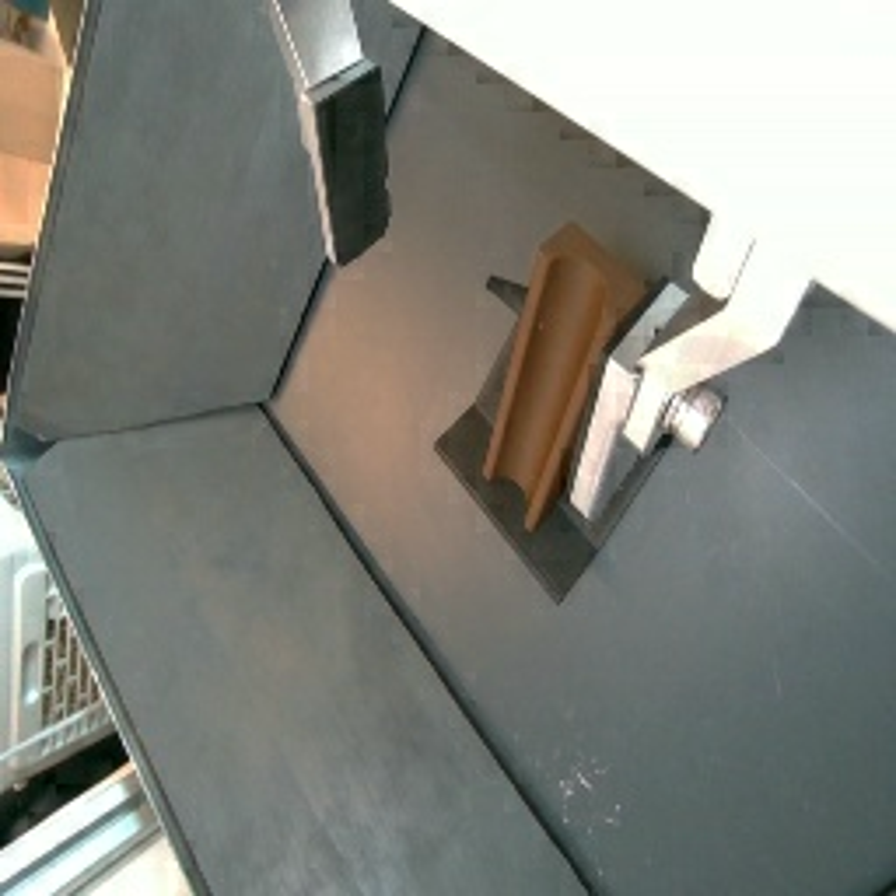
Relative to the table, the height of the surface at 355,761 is 65 millimeters.
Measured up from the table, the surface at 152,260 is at 91 millimeters.
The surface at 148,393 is 72 millimeters above the table.
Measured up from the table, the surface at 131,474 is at 88 millimeters.
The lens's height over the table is 371 millimeters.
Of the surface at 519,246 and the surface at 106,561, the surface at 519,246 is lower.
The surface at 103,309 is 108 millimeters above the table.
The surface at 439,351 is 0 millimeters above the table.
